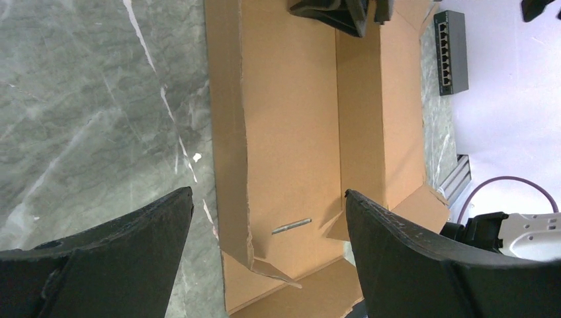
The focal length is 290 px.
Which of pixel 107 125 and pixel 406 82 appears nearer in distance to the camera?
pixel 107 125

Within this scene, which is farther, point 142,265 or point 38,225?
point 38,225

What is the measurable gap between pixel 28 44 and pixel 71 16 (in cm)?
3.1

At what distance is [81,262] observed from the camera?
0.066 m

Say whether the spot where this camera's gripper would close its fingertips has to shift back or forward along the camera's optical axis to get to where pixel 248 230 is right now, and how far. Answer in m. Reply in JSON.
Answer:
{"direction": "forward", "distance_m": 0.065}

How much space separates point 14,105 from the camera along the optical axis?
0.171 meters

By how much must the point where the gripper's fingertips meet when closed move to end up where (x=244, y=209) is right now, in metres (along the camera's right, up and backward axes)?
(-0.021, -0.019, -0.067)

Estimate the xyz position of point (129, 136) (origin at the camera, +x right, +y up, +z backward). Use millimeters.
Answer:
(-112, 18, -212)

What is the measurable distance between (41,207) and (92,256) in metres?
0.153

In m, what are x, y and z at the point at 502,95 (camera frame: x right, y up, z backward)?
(0.476, 0.140, -0.603)

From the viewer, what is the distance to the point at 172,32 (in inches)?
9.08

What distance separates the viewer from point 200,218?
251 mm

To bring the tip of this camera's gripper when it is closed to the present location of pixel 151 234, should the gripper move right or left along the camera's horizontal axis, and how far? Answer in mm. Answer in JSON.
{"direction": "left", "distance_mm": 40}

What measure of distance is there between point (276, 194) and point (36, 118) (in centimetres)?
20.7

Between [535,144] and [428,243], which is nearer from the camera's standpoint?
[428,243]

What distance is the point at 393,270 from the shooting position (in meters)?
0.086

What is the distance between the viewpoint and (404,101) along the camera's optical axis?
0.380 meters

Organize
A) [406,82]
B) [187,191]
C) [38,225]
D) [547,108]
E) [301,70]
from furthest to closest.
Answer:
[547,108] → [406,82] → [301,70] → [38,225] → [187,191]

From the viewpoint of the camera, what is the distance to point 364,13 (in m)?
0.242

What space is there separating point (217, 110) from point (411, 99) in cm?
29.0

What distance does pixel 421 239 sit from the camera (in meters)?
0.083

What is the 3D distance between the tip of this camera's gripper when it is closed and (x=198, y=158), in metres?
0.120

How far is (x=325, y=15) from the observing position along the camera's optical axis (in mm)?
291

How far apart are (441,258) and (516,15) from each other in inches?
27.59

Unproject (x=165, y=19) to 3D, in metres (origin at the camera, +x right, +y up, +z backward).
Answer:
(-0.091, 0.113, -0.226)

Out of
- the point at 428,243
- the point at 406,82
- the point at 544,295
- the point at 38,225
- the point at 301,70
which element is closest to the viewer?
the point at 544,295

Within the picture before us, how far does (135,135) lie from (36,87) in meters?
0.064
